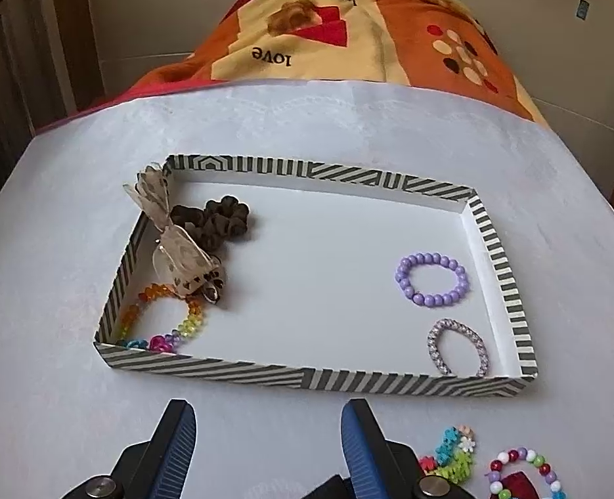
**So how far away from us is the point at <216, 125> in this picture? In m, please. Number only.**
0.444

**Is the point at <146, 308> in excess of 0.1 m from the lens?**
yep

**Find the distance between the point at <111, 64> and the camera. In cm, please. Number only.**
73.2

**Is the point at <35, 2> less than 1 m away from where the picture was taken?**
yep

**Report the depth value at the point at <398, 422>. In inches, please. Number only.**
10.4

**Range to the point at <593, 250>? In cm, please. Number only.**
44.1

